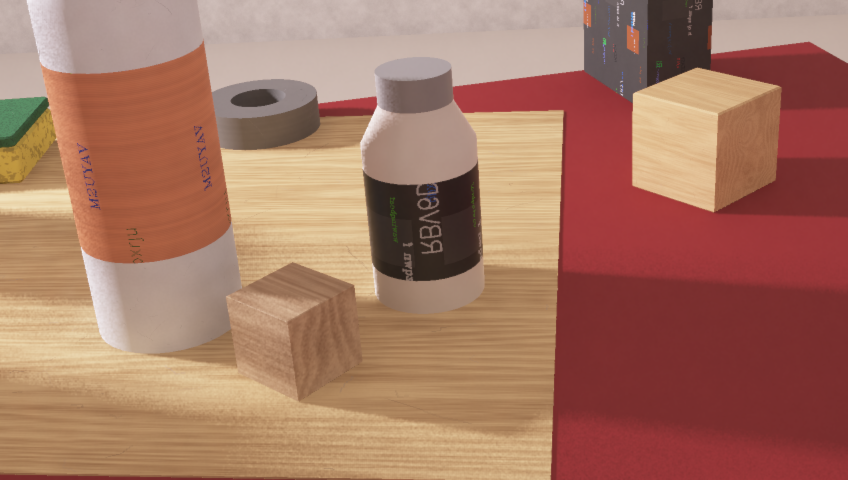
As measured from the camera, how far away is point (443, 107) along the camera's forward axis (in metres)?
0.453

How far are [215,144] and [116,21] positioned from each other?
66 mm

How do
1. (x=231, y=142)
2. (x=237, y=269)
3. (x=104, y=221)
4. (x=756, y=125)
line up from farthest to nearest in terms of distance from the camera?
(x=231, y=142), (x=756, y=125), (x=237, y=269), (x=104, y=221)

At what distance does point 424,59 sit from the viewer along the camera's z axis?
18.33 inches

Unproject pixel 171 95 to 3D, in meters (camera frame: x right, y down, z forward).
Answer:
(-0.091, -0.052, 0.426)

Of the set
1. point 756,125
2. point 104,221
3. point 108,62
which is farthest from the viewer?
point 756,125

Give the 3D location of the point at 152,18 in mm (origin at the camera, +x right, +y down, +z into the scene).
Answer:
(-95, -78, 412)

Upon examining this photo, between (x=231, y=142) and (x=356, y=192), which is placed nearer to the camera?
(x=356, y=192)

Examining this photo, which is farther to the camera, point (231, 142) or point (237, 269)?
point (231, 142)

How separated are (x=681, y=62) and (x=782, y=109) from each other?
6.2cm

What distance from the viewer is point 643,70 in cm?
66.2

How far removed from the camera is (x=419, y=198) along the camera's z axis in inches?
17.89

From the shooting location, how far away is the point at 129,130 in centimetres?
42.3

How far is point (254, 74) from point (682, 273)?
331.1 centimetres

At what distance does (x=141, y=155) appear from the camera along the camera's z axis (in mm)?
428

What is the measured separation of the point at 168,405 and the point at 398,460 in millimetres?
95

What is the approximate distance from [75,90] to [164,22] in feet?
0.132

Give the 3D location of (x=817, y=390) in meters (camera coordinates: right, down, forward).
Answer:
(0.137, 0.052, 0.410)

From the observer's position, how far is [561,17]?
391.2 centimetres

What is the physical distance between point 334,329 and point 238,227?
152mm

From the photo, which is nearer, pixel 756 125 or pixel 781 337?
pixel 781 337

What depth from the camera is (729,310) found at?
1.521 feet

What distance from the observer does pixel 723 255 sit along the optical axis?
1.660ft
